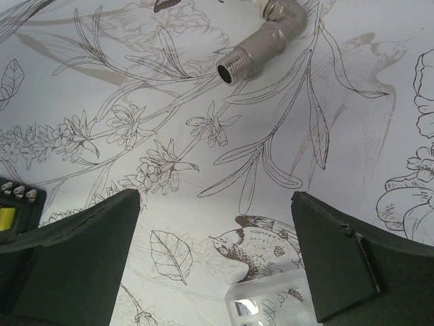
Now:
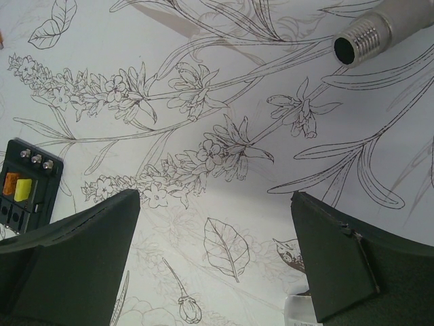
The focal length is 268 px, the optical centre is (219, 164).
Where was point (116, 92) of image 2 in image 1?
[62, 137]
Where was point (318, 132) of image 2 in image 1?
[228, 140]
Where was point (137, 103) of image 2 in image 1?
[82, 144]
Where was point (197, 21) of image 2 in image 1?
[125, 72]
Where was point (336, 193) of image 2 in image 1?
[251, 186]
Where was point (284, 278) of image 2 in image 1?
[224, 270]
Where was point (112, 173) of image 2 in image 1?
[63, 209]
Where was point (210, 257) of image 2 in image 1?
[158, 266]
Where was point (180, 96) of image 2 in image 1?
[116, 132]
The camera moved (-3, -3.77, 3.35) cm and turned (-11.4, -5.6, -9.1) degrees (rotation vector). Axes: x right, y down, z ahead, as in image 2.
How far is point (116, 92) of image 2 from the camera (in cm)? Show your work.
In image 1: (62, 137)
Lens distortion: small
Without the rotation = (62, 137) rotated by (11.4, 5.6, 9.1) degrees = (99, 61)
Parallax in y = 61 - 92 = -31 px
Pixels from centre = 61 - 164 = -103 px
Depth = (focal length * move down - pixels from centre * move ahead) / parallax = (268 * (-3.77) - (-103) * 3.35) / (-31) = (-1010.36 - (-345.05)) / (-31) = -665.31 / (-31) = 21.5 cm
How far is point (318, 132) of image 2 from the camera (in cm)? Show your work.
In image 1: (228, 140)
Lens distortion: small
Without the rotation = (228, 140) rotated by (11.4, 5.6, 9.1) degrees = (263, 88)
Parallax in x = 263 - 318 = -55 px
Pixels from centre = 263 - 219 = 44 px
Depth = (focal length * move right - pixels from centre * move ahead) / parallax = (268 * (-3) - 44 * 3.35) / (-55) = (-804 - 147.4) / (-55) = -951.4 / (-55) = 17.3 cm
